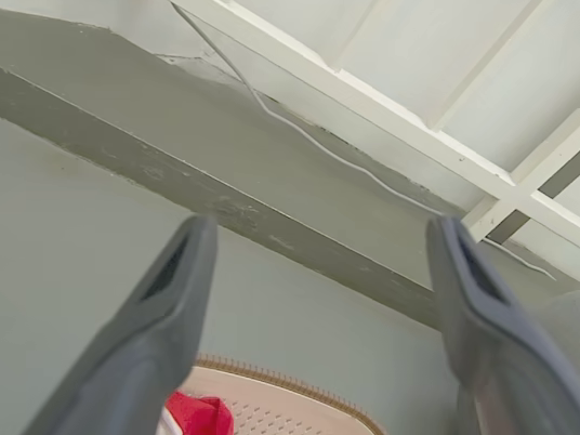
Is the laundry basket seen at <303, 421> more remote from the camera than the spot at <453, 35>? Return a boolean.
False
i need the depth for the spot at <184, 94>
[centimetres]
90.8 cm.
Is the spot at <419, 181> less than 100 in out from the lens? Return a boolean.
True
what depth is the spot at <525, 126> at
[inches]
43.7 in.
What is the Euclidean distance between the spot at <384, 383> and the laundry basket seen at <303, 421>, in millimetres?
285 mm.
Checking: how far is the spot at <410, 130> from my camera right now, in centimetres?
85.7 cm.
